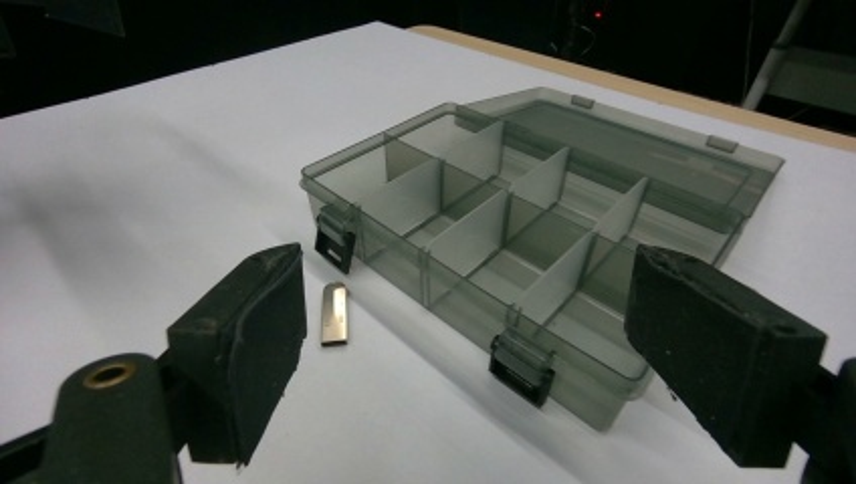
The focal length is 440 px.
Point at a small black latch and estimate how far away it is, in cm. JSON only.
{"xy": [521, 361], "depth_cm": 16.9}
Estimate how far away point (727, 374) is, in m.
0.067
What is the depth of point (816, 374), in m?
0.060
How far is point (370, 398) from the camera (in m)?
0.187
